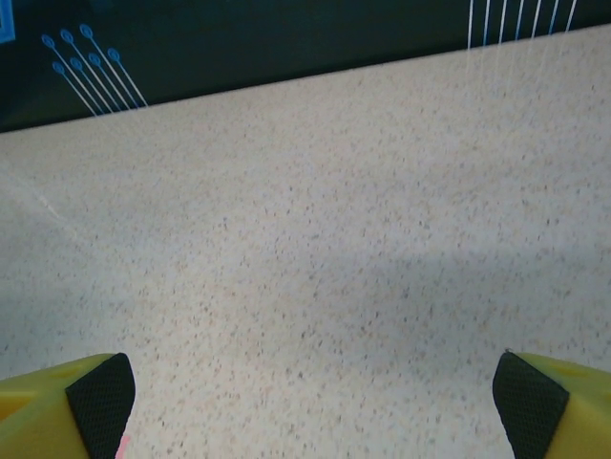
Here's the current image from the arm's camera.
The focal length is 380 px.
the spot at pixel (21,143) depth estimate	26.0 inches.
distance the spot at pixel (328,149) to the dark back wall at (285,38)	7.7 inches.
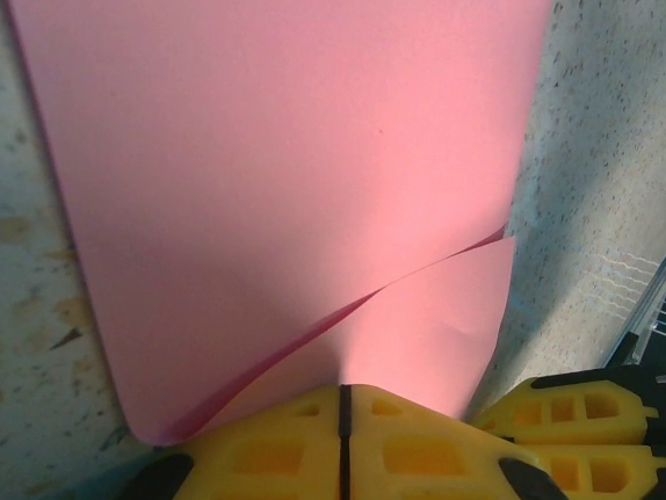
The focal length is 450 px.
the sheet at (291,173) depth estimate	2.6 inches.
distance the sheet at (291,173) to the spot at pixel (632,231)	11.5 inches.
